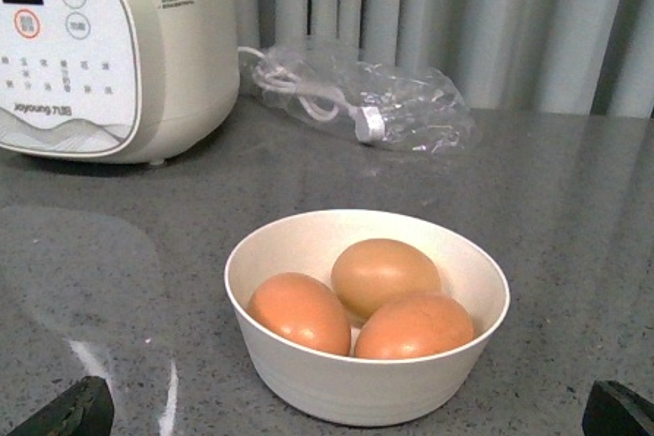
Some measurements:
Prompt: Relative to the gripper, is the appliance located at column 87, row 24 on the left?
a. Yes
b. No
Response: a.

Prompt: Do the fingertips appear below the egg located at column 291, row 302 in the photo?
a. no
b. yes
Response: b.

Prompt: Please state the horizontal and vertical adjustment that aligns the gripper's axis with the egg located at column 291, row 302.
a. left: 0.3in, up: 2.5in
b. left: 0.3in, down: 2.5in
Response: b.

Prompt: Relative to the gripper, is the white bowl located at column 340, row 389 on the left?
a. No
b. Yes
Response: a.

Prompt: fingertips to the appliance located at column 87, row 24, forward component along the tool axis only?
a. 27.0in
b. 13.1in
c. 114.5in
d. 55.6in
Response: b.

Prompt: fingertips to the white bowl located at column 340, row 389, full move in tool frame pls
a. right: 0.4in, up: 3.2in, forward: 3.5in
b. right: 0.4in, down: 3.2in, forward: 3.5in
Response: b.

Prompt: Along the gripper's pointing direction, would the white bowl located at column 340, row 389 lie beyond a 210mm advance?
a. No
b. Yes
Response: a.

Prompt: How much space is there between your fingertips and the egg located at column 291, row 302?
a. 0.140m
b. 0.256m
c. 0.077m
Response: a.

